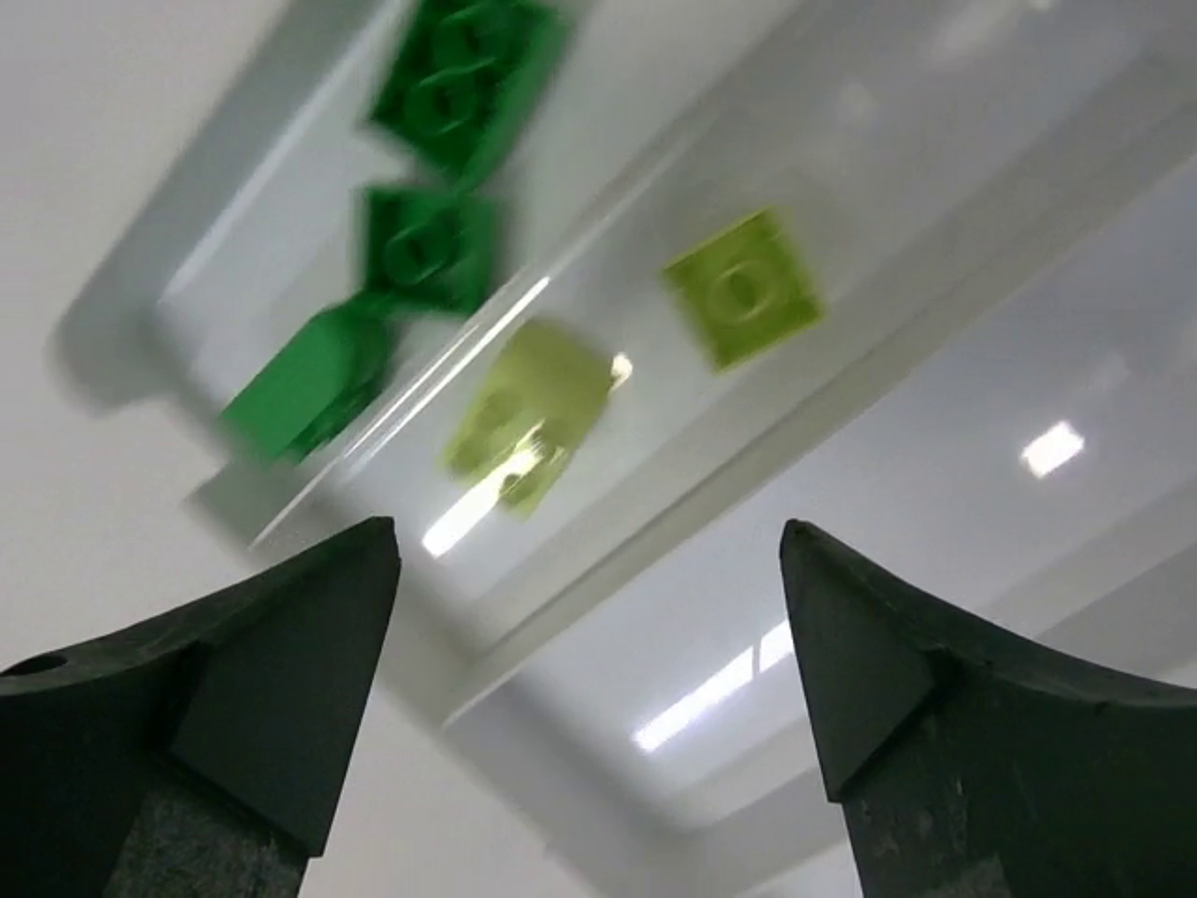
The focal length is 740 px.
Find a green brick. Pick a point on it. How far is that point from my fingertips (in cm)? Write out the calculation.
Where the fingertips would meet: at (586, 538), depth ≈ 14.9 cm
Green brick: at (745, 289), depth ≈ 18.2 cm
Forward = object depth − fingertip depth = 18.2 − 14.9 = 3.3 cm
Right of the fingertips ≈ 3.8 cm
Down from the fingertips ≈ -5.7 cm
Straight-line distance = √(forward² + right² + down²) = √(3.3² + 3.8² + (-5.7)²) = 7.6 cm
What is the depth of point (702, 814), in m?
0.262
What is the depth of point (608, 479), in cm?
22.5
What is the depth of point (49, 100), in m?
0.215
